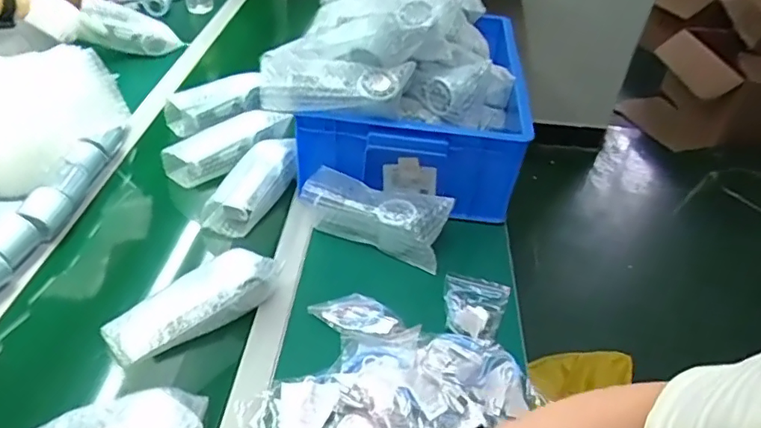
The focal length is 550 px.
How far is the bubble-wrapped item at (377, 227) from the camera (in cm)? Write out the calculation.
Edges: (299, 195), (441, 231)
Actual size ~ 21.5 cm
Size in pixels = sqrt((441 - 299)**2 + (231 - 195)**2) = 146 px
Depth = focal length * actual size / size in pixels = 550 * 21.5 / 146 = 81.0 cm
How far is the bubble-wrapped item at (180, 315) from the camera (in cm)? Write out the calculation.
Edges: (112, 354), (281, 262)
Actual size ~ 23.0 cm
Size in pixels = sqrt((281 - 112)**2 + (354 - 262)**2) = 192 px
Depth = focal length * actual size / size in pixels = 550 * 23.0 / 192 = 65.9 cm
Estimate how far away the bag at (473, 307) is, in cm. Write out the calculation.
Edges: (443, 296), (504, 311)
Actual size ~ 8.3 cm
Size in pixels = sqrt((504 - 443)**2 + (311 - 296)**2) = 63 px
Depth = focal length * actual size / size in pixels = 550 * 8.3 / 63 = 72.5 cm
